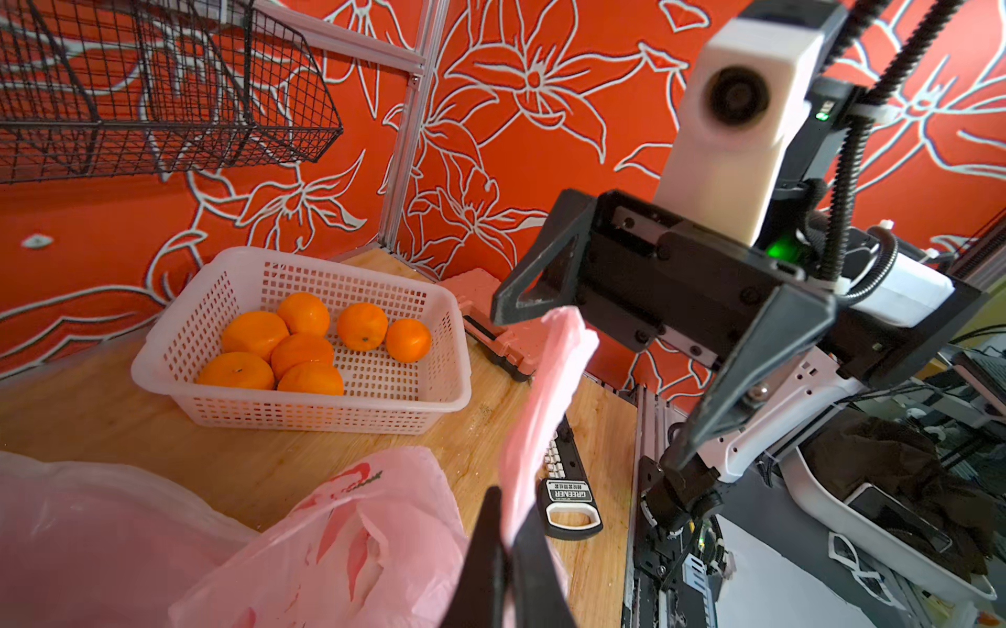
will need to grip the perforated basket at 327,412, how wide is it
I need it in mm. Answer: approximately 253 millimetres
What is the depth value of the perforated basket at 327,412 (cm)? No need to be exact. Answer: approximately 43 centimetres
